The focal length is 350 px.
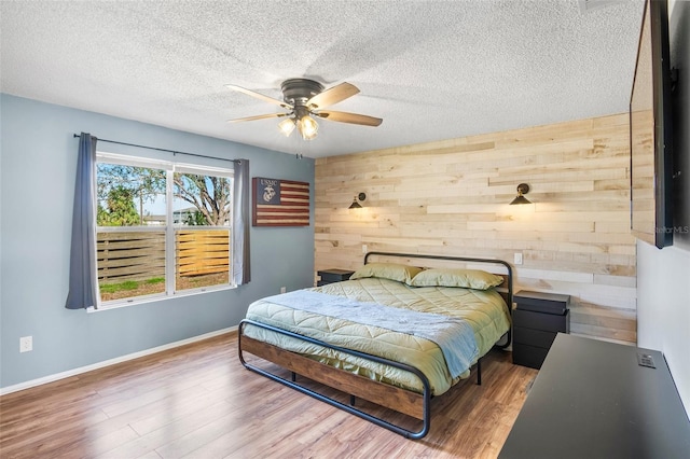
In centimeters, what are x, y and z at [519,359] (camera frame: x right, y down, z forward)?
(179, 134, 355)

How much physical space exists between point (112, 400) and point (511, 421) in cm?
318

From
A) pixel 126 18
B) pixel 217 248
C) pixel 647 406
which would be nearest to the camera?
pixel 647 406

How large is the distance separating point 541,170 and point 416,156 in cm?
155

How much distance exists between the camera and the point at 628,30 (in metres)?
1.94

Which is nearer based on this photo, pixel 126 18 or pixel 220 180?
pixel 126 18

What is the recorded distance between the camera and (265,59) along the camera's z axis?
227cm

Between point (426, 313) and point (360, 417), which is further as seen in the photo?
point (426, 313)

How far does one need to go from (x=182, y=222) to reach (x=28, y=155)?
1534 mm

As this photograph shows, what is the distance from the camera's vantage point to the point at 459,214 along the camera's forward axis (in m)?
4.36

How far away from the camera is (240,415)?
104 inches

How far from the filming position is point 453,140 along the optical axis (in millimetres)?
4410

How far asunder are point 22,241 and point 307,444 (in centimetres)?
300

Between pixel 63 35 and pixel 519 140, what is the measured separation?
161 inches

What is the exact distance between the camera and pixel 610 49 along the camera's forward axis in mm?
2150

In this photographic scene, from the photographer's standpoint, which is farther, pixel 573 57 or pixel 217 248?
pixel 217 248

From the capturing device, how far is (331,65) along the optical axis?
92.3 inches

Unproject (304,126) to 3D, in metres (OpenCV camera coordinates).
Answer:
(-0.30, -0.77, 2.57)

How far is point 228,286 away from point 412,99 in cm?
334

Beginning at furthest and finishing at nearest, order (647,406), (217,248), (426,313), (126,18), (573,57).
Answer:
(217,248), (426,313), (573,57), (126,18), (647,406)

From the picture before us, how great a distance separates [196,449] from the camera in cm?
225

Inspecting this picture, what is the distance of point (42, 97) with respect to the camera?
304 centimetres

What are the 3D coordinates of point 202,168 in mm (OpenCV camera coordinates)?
(-1810, -772, 4371)
